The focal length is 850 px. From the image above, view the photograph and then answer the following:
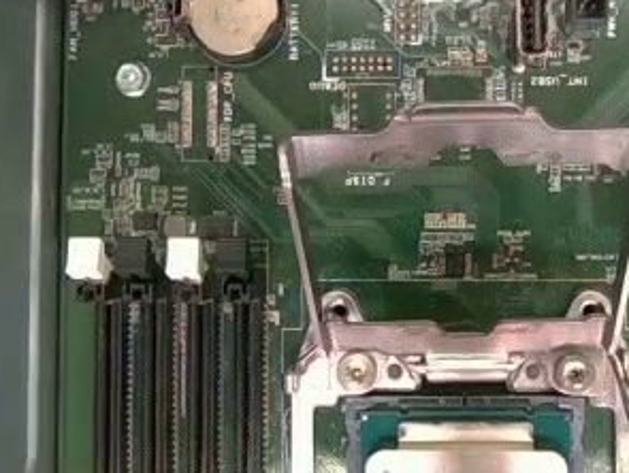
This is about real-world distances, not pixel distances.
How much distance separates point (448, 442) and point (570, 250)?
4.9cm

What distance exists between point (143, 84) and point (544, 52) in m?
0.089

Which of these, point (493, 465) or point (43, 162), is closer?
point (493, 465)

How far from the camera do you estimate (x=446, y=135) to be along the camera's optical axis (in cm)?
18.2

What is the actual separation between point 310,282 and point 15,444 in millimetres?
70

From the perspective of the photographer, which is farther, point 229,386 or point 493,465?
point 229,386

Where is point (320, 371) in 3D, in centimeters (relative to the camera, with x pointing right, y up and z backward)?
(0.2, -2.9, -18.6)

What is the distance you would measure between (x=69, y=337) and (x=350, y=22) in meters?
0.093

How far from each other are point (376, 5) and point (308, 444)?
0.098m

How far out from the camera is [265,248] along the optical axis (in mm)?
191

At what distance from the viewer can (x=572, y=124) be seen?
7.05 inches

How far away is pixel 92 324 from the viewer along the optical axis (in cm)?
19.4

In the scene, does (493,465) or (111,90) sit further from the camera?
(111,90)

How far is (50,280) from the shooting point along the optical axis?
0.639 ft

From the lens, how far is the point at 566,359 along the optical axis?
0.572 feet

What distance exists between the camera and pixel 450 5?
7.28 inches

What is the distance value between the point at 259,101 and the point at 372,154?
29 millimetres

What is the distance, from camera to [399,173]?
186 mm

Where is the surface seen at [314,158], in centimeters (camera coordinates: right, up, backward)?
(0.0, 1.7, -18.7)

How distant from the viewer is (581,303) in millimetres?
180

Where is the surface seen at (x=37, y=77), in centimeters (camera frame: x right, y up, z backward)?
(-6.0, 3.5, -19.2)
